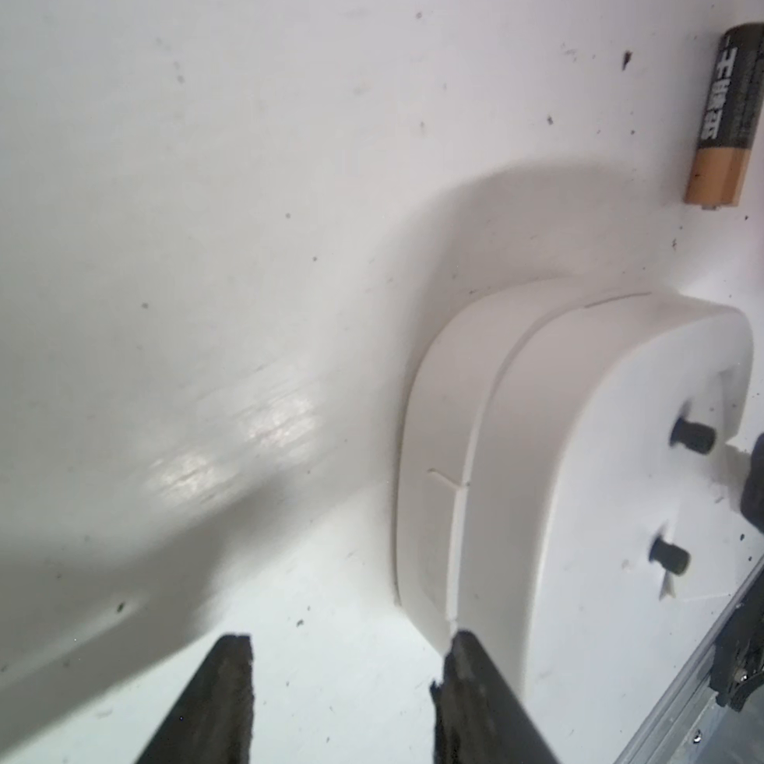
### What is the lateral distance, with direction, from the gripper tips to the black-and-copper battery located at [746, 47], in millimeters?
115 millimeters right

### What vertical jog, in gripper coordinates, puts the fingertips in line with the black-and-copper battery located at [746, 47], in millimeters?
96 millimeters up

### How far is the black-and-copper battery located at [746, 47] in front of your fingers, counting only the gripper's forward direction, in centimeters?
11.2 centimeters

